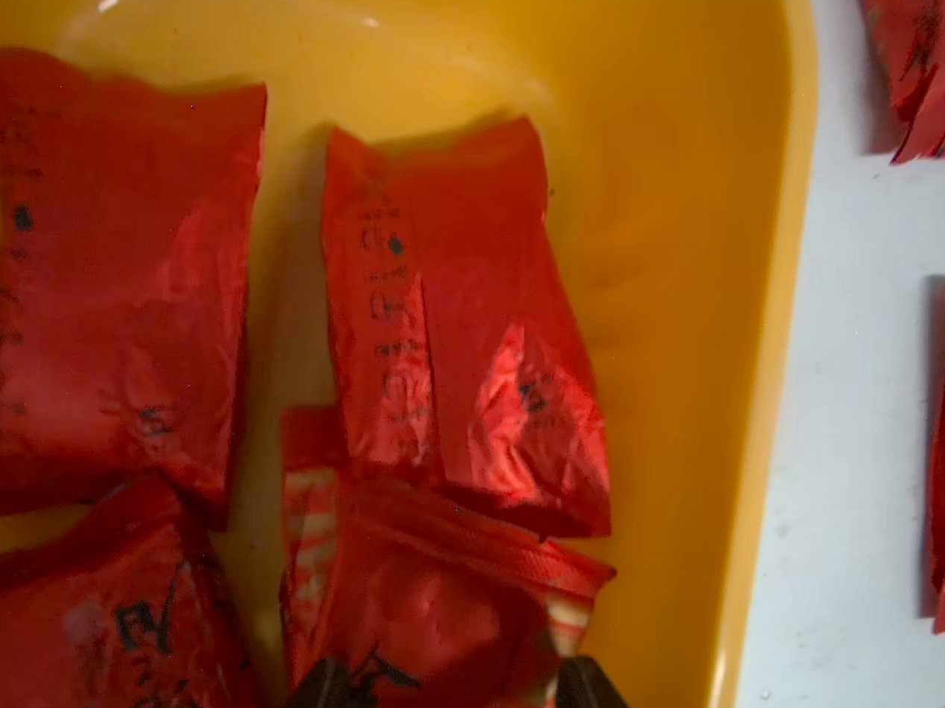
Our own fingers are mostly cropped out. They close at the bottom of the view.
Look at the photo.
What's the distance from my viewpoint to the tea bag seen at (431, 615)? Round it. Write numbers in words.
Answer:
nine centimetres
